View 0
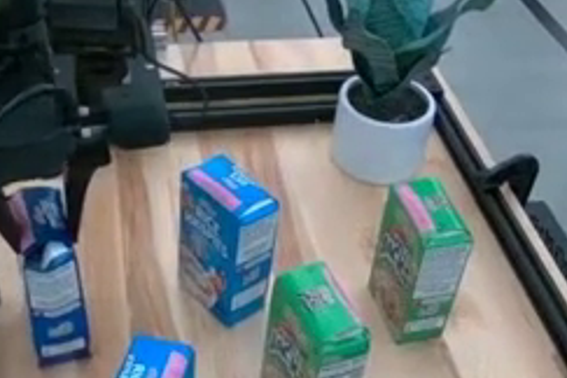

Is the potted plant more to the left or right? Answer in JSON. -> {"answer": "right"}
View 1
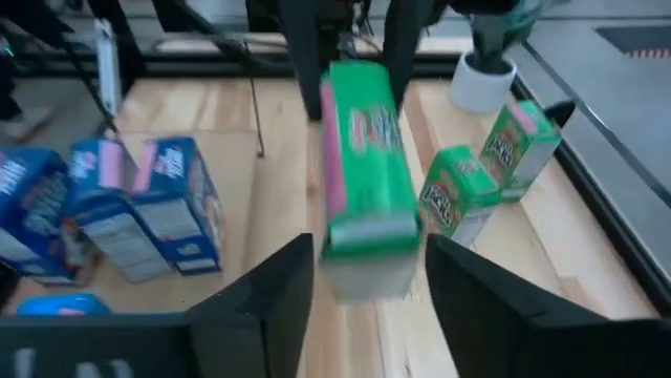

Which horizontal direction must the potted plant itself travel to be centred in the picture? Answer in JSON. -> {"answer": "left"}
